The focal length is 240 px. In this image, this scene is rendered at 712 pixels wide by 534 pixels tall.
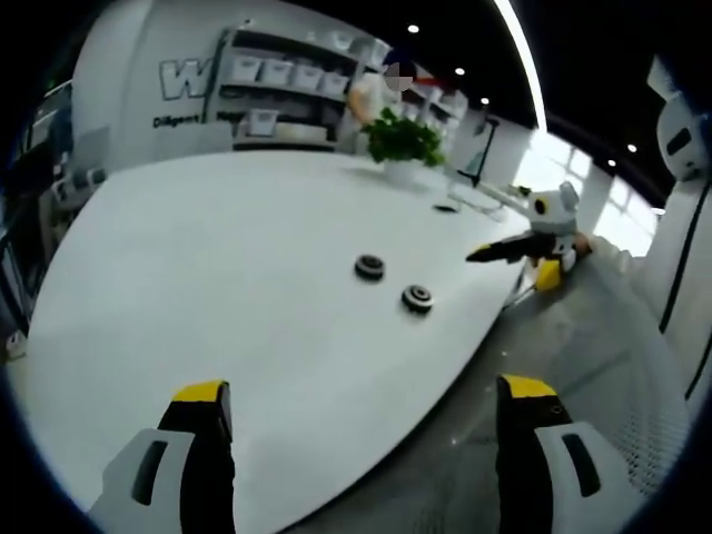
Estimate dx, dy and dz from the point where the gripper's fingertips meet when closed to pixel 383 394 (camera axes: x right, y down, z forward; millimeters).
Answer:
(17, 52, 77)

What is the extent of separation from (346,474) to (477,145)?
220.68 inches

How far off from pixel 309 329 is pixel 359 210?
14.95 inches

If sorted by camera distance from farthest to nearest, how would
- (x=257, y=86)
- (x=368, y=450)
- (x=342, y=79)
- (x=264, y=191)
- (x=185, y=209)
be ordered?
(x=342, y=79)
(x=257, y=86)
(x=264, y=191)
(x=185, y=209)
(x=368, y=450)

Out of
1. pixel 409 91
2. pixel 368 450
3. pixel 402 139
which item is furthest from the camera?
pixel 409 91

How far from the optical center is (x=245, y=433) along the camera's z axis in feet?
0.431

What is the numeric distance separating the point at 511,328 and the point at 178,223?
1.931ft

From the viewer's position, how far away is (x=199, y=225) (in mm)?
337

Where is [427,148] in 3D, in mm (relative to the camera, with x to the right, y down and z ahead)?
(255, -468, 784)

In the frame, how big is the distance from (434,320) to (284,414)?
213 millimetres

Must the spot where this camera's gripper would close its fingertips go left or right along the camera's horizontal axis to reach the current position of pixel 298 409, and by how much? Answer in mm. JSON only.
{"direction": "left", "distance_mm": 53}

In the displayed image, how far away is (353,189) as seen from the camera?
0.693 meters

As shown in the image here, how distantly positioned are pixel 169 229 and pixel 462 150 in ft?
18.219

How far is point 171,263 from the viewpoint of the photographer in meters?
0.248

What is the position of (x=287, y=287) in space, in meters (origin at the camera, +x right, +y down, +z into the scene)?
(-0.088, 0.019, 0.277)

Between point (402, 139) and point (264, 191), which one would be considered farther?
point (402, 139)

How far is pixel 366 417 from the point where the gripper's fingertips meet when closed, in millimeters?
84

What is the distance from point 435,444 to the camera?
0.528 feet

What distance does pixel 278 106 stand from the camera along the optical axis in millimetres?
2126

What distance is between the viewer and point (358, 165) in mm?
1120

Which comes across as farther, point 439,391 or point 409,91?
point 409,91

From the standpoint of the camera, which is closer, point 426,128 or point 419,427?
point 419,427

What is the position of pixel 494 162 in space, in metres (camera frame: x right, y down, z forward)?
(2.967, -2.417, 4.228)

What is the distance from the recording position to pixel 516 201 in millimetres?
2651

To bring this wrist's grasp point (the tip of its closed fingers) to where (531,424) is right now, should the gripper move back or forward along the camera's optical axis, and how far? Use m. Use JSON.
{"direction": "back", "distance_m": 0.064}

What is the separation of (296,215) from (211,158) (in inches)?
26.70

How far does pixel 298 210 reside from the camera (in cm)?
46.7
